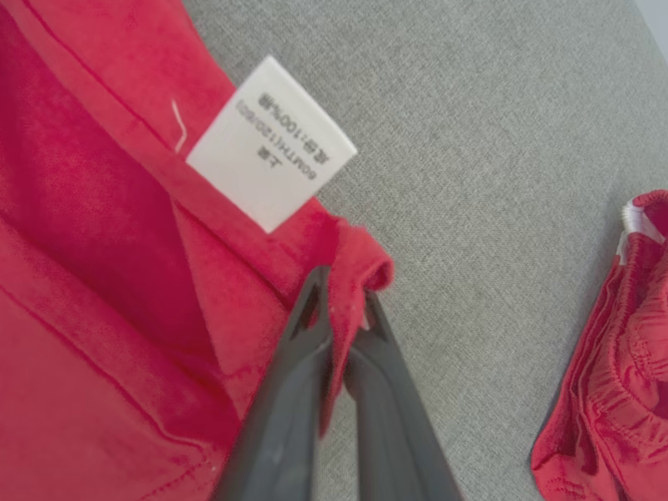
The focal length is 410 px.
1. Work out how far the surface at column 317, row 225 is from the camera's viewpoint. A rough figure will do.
11 cm
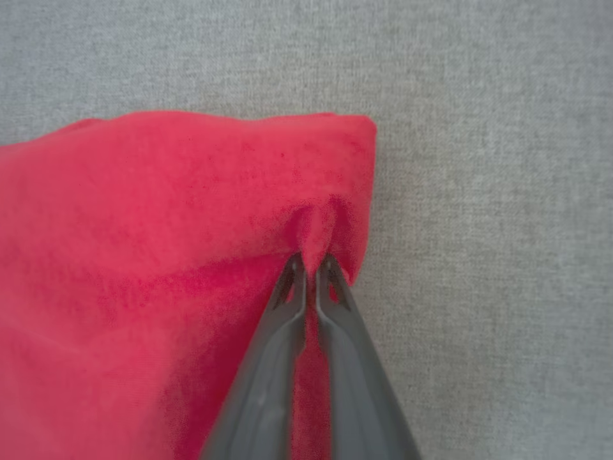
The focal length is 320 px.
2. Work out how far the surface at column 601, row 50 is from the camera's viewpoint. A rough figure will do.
9 cm
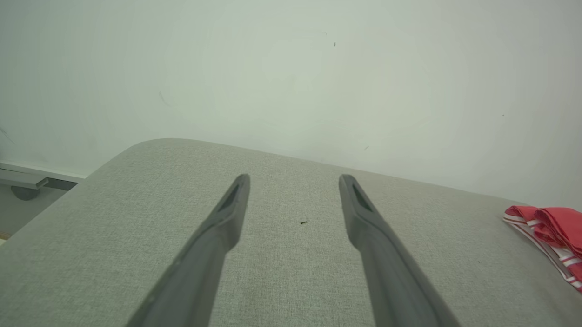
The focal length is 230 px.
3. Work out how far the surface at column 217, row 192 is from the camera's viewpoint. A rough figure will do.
32 cm
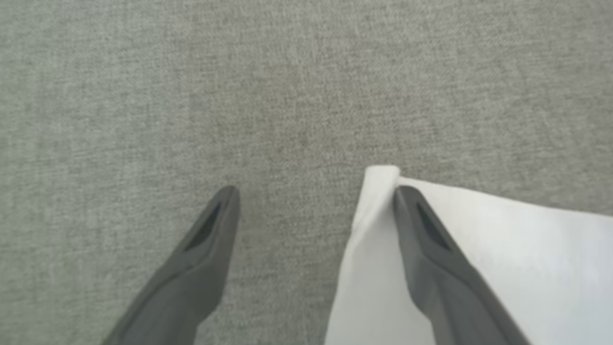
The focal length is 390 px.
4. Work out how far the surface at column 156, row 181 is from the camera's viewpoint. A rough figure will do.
10 cm
